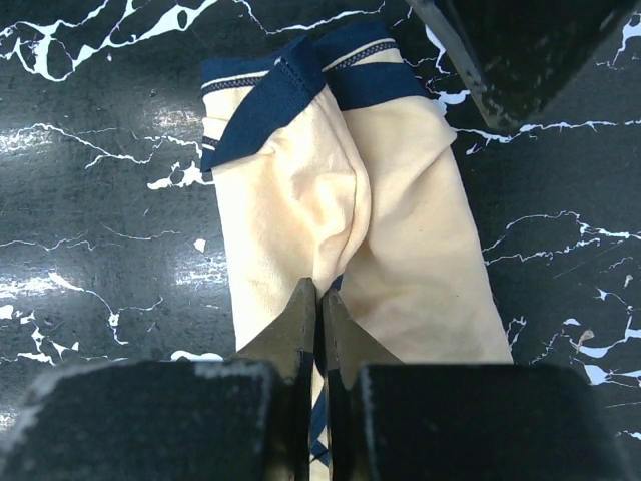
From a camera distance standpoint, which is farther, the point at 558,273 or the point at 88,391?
the point at 558,273

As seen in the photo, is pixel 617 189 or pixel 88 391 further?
pixel 617 189

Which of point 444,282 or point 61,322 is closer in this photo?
point 444,282

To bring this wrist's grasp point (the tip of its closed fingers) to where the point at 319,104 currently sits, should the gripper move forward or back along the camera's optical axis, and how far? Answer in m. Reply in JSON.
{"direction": "back", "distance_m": 0.021}

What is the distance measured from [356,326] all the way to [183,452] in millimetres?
75

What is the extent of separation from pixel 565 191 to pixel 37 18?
0.24m

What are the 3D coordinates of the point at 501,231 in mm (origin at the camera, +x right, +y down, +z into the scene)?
(72, -5, 159)

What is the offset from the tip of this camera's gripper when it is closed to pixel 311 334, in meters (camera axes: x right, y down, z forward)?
(-0.001, 0.003, -0.051)

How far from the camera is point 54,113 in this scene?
17.9 centimetres

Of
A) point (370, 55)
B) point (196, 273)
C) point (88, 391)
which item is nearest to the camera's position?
point (88, 391)

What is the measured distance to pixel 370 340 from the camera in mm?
91

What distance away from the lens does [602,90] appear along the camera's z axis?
14.9 centimetres

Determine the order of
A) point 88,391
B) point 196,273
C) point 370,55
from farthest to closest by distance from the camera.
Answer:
point 196,273
point 370,55
point 88,391

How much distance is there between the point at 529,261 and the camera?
159 mm

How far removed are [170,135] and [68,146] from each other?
51 mm

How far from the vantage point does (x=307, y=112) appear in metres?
0.13

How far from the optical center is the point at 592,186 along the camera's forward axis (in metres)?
0.15

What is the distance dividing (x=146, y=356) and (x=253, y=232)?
3.60 inches

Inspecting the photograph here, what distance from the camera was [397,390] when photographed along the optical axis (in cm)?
3.2

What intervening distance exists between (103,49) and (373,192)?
138mm

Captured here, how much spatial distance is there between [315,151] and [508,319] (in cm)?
10.6

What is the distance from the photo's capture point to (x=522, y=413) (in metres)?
0.03

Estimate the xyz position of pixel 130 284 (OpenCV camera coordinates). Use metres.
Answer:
(-0.091, 0.018, 0.183)

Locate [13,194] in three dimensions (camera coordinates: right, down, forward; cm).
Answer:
(-14.9, -2.4, 18.6)

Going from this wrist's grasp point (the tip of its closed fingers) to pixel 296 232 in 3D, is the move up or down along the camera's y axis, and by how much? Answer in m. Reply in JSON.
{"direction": "up", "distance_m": 0.024}

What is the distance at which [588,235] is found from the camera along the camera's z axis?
155mm

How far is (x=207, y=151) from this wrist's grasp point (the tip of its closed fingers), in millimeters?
70
